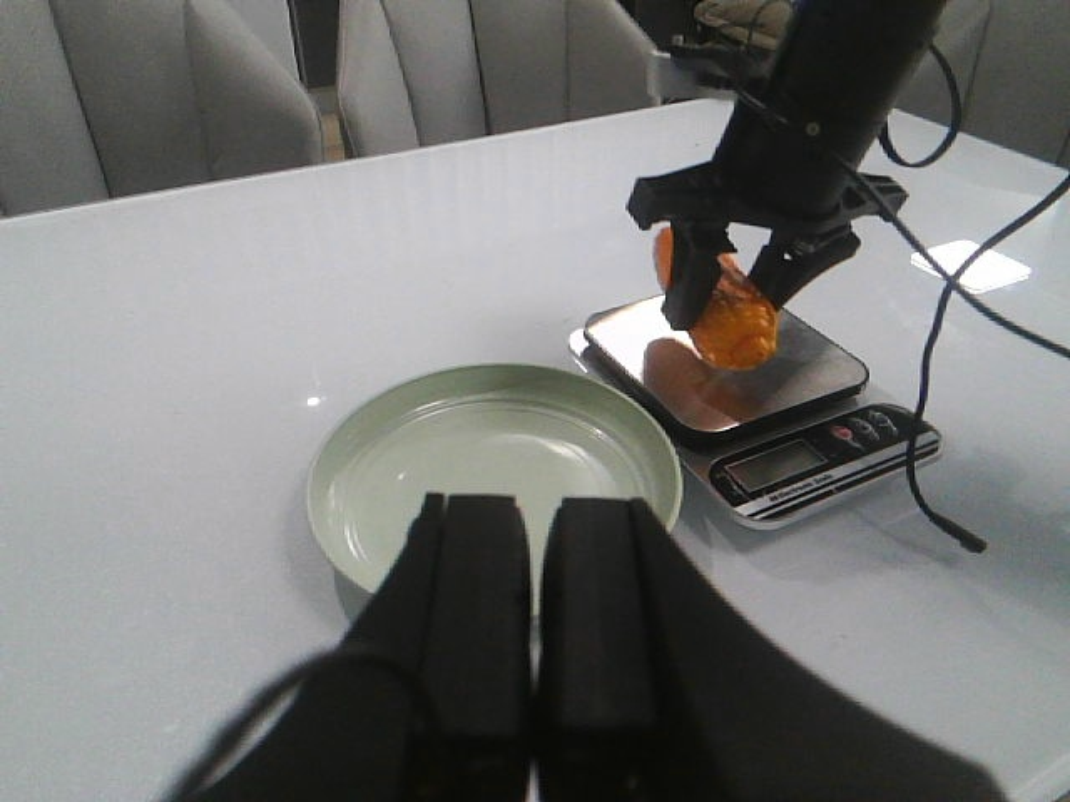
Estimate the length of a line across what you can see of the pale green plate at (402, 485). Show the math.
Real size: about 19.4 cm
Edges: (306, 495), (680, 481)
Size in pixels = sqrt((680 - 306)^2 + (495 - 481)^2) = 374 px
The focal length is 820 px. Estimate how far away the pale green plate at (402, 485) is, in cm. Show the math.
Depth = focal length * real size / size in pixels = 820 * 19.4 / 374 = 42.5 cm
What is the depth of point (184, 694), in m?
0.362
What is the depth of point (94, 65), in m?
0.985
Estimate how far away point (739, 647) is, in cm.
7.7
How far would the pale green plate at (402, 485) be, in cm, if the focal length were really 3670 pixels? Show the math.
Depth = focal length * real size / size in pixels = 3670 * 19.4 / 374 = 190.4 cm
